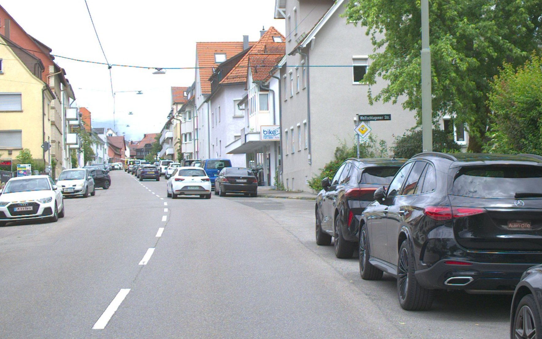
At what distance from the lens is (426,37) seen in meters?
34.5

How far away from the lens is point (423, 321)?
1009cm

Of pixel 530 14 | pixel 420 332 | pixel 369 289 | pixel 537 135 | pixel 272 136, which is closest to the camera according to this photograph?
pixel 420 332

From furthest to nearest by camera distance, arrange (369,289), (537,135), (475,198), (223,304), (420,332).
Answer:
(537,135), (369,289), (223,304), (475,198), (420,332)

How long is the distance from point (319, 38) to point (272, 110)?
1604 cm

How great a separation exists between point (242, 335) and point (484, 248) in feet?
8.32

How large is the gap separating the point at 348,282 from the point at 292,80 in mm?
46276

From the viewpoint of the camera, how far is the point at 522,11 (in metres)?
33.1

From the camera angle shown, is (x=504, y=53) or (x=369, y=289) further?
(x=504, y=53)

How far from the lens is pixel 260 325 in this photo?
9.81m

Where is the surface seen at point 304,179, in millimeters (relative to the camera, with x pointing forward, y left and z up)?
(55417, -1758, -537)

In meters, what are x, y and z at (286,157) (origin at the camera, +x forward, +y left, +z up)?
(65.67, -0.95, 0.76)

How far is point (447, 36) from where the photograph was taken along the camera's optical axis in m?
33.2

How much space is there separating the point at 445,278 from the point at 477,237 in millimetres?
508

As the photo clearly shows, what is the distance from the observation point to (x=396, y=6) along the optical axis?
33366mm

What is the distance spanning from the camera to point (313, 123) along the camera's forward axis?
53101 mm

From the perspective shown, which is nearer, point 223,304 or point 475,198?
point 475,198

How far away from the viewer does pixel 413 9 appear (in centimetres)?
3302

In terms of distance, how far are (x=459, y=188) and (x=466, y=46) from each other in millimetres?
24063

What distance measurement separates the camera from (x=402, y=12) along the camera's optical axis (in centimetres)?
3332

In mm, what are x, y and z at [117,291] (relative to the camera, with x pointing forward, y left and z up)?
(12414, 1793, -1411)

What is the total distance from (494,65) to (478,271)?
97.2 ft
